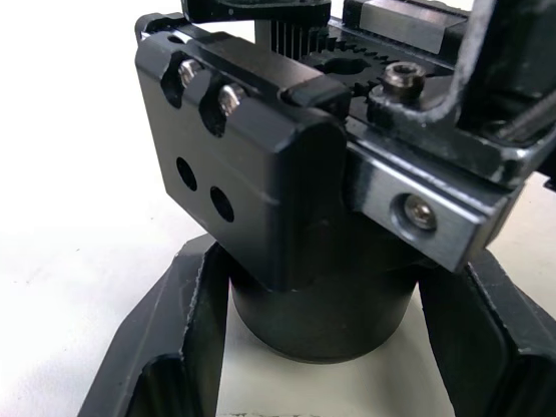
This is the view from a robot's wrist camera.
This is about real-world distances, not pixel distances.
Q1. Now find how far the spot at pixel [209, 227] is from the spot at pixel [393, 162].
A1. Approx. 3.5 centimeters.

Q2. Do you think the spot at pixel [225, 350] or the spot at pixel [459, 288] is closer to the camera?
A2. The spot at pixel [459, 288].

Q3. What's the depth of the spot at pixel [347, 123] in this frame?
A3. Approx. 5.6 centimeters.

Q4. Compute the depth of the spot at pixel [209, 227] in camera coordinates.
A4. Approx. 7.1 centimeters.

Q5. dist the spot at pixel [459, 288] to the spot at pixel [205, 39]?
A5. Approx. 6.2 centimeters.

Q6. From the spot at pixel [282, 7], how far is the spot at pixel [225, 350]?
A6. Approx. 7.7 centimeters.

Q7. Need depth of the spot at pixel [282, 7] from the camera.
A7. Approx. 7.4 centimeters.

